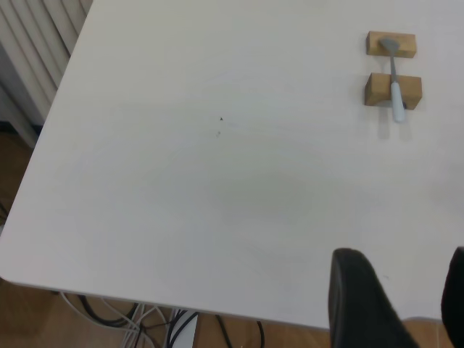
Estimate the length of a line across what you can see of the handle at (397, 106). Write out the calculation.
True span ≈ 5.1 cm
Edge pixels: (395, 82), (399, 123)
Apparent span = √((399 - 395)² + (123 - 82)²) = 41 px
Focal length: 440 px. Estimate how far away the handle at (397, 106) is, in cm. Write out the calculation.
Depth = focal length · true span / apparent span = 440 · 5.1 / 41 = 54.7 cm
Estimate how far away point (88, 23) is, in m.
0.636
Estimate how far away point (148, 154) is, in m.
0.539
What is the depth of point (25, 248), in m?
0.490
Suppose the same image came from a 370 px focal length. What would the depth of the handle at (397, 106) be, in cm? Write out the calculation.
Depth = focal length · true span / apparent span = 370 · 5.1 / 41 = 46.0 cm
